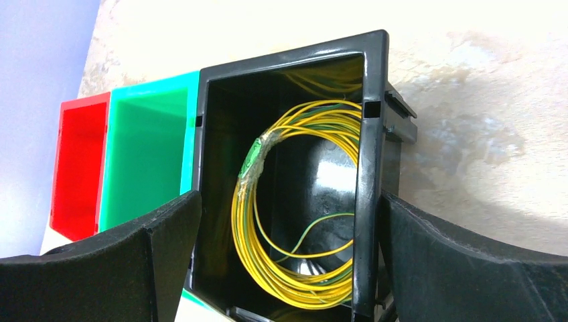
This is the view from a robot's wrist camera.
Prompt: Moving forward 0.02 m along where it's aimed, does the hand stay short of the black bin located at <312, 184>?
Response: yep

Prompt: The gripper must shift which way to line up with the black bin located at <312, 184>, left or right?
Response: right

